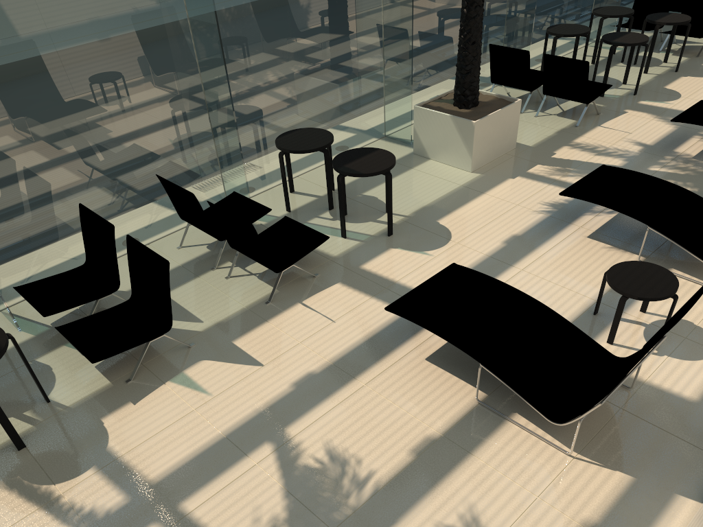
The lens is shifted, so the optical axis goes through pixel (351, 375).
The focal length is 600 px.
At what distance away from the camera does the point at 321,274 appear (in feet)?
20.3

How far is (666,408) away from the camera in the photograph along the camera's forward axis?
4.56 meters

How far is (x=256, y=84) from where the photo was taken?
6914 millimetres

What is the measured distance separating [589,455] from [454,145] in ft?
16.3

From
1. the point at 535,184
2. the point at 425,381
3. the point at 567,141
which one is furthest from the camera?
the point at 567,141

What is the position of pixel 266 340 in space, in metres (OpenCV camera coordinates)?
(-0.78, -0.32, 5.46)

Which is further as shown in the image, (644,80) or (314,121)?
(644,80)

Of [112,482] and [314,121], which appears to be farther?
[314,121]

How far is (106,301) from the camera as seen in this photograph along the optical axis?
6.07m

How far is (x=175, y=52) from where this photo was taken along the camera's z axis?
6.10 meters

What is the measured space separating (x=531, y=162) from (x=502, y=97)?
0.98 metres

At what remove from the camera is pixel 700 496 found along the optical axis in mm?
3971

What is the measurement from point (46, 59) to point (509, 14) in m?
7.25

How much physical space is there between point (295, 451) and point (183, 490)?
0.84m

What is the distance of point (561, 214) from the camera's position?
6.83 meters

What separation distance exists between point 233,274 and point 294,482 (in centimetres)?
286

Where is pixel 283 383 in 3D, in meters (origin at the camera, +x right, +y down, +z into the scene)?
(-0.57, 0.08, 5.01)

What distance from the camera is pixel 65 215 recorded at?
6.07 meters

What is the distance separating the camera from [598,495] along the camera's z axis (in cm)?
402

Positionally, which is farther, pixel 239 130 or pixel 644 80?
pixel 644 80

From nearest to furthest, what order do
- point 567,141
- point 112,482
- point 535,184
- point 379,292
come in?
point 112,482
point 379,292
point 535,184
point 567,141

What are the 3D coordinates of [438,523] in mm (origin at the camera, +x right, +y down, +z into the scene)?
(571, 977, 3939)

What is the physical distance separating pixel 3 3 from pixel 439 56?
234 inches
